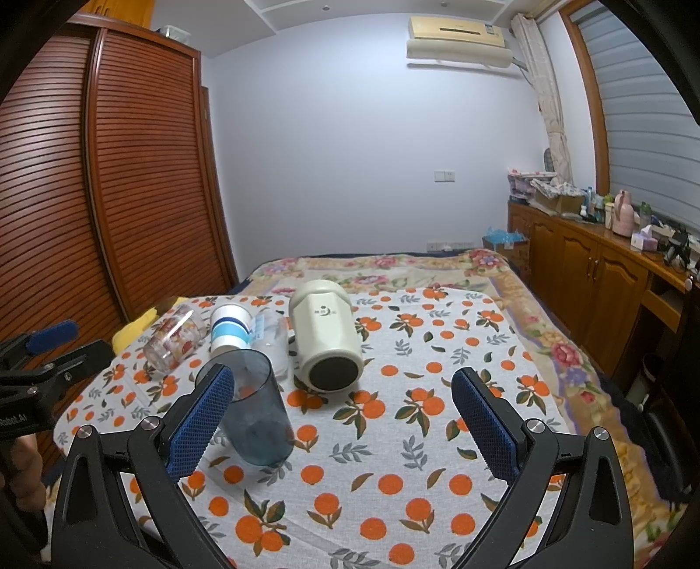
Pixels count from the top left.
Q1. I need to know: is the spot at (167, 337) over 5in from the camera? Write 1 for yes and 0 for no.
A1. 1

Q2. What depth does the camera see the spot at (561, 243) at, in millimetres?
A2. 1216

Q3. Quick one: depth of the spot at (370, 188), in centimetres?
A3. 209

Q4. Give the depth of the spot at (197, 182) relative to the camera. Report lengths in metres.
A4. 1.15

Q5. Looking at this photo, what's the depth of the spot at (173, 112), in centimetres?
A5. 87

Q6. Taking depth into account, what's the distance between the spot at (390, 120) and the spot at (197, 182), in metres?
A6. 1.54

